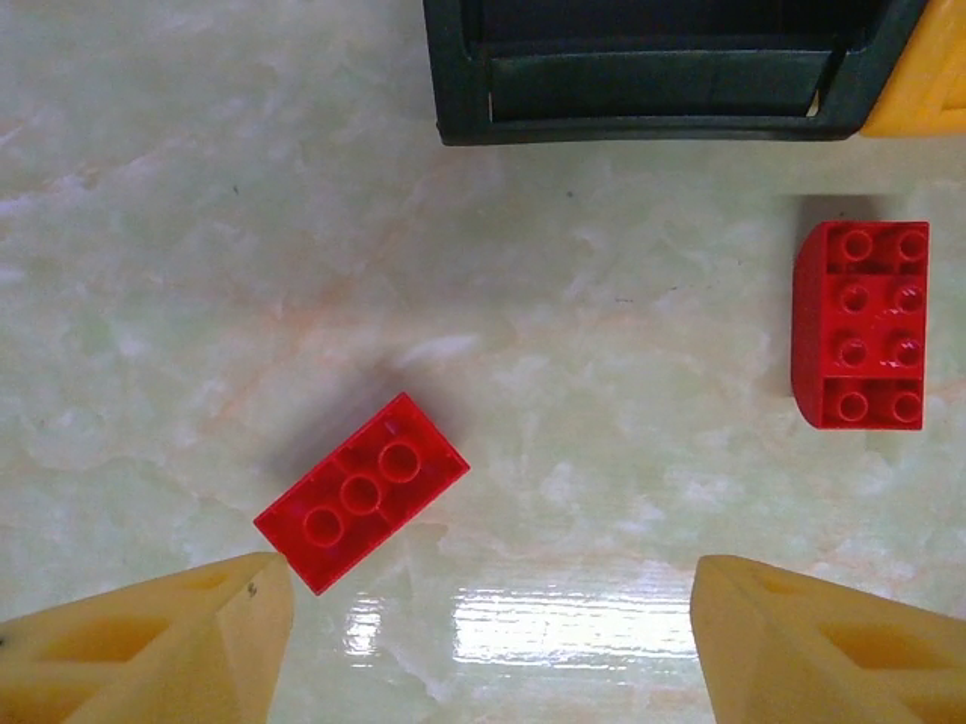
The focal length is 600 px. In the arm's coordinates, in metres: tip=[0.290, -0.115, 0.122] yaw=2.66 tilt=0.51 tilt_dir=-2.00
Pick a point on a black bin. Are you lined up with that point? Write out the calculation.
Black bin: pixel (648, 91)
Where the gripper would land: (499, 449)
Offset right in the picture ≈ 0.040 m
Offset up in the picture ≈ 0.104 m
Picture right, in the arm's axes = (cos(yaw), sin(yaw)) = (cos(2.66), sin(2.66)) = (-0.886, 0.463)
Picture up, in the arm's axes = (-sin(yaw), cos(yaw)) = (-0.463, -0.886)
Move = offset right · picture right + offset up · picture up = 0.040 · (-0.886, 0.463) + 0.104 · (-0.463, -0.886) = (-0.084, -0.074) m
New position = tip + move = (0.290, -0.115) + (-0.084, -0.074) = (0.206, -0.189) m
Distance to move = √((-0.084)² + (-0.074)²) = 0.112 m
Lined up (within 0.02 m)? 0.112 ≥ 0.02, so no
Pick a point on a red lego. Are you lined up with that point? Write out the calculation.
Red lego: pixel (364, 493)
Where the gripper would land: (499, 449)
Offset right in the picture ≈ -0.042 m
Offset up in the picture ≈ -0.013 m
Picture right, in the arm's axes = (cos(yaw), sin(yaw)) = (cos(2.66), sin(2.66)) = (-0.886, 0.463)
Picture up, in the arm's axes = (-sin(yaw), cos(yaw)) = (-0.463, -0.886)
Move = offset right · picture right + offset up · picture up = -0.042 · (-0.886, 0.463) + (-0.013) · (-0.463, -0.886) = (0.043, -0.008) m
New position = tip + move = (0.290, -0.115) + (0.043, -0.008) = (0.333, -0.123) m
Distance to move = √(0.043² + (-0.008)²) = 0.044 m
Lined up (within 0.02 m)? 0.044 ≥ 0.02, so no
